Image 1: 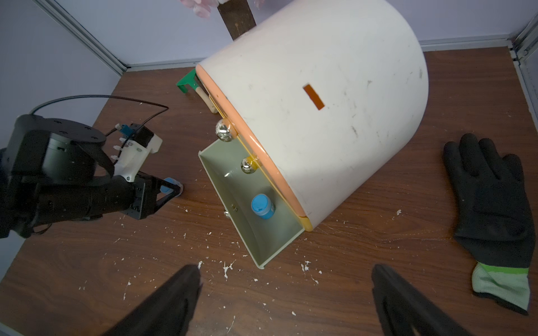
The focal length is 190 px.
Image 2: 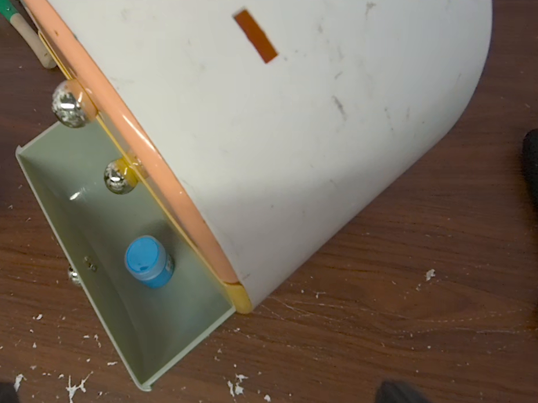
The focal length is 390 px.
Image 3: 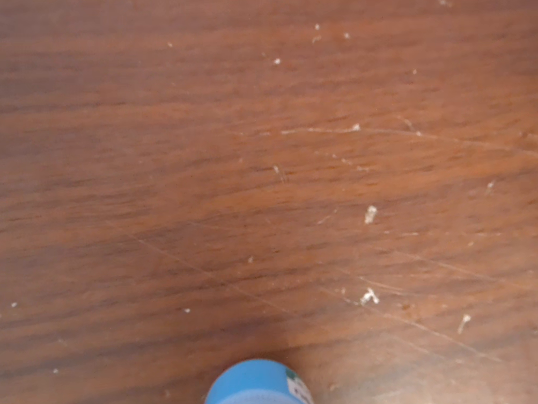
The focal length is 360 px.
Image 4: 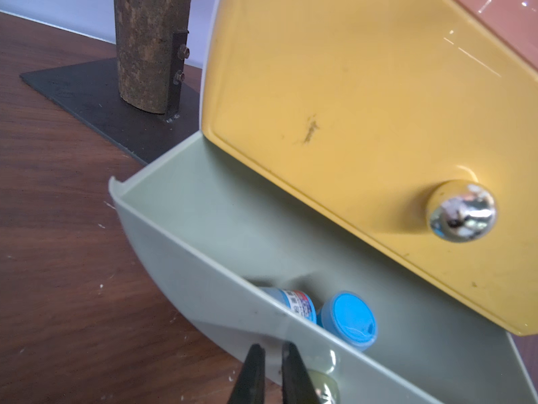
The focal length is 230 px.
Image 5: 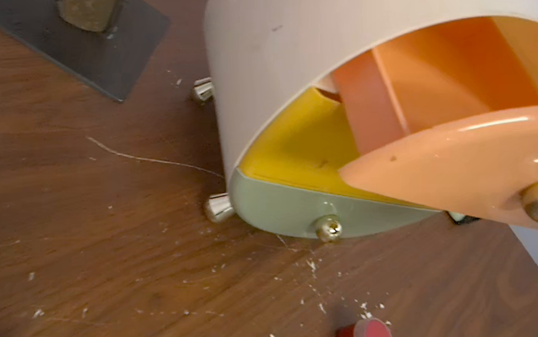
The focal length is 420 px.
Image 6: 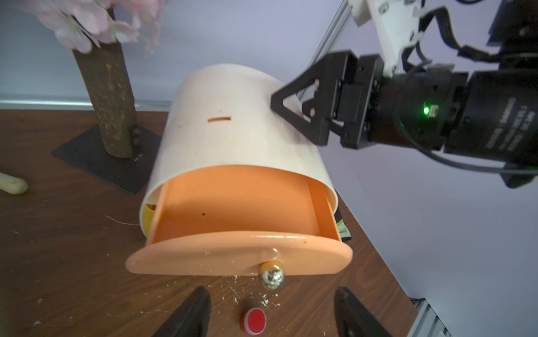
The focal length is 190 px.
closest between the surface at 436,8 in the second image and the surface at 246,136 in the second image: The surface at 246,136 in the second image
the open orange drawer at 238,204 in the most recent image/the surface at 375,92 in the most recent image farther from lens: The open orange drawer at 238,204 in the most recent image
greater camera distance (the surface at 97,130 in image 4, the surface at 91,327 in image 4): The surface at 97,130 in image 4
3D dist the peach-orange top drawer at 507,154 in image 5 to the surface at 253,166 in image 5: 140 millimetres
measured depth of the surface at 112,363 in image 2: 341 millimetres
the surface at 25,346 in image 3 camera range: 106 millimetres
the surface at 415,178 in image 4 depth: 92 millimetres
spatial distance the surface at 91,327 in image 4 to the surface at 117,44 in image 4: 213 millimetres
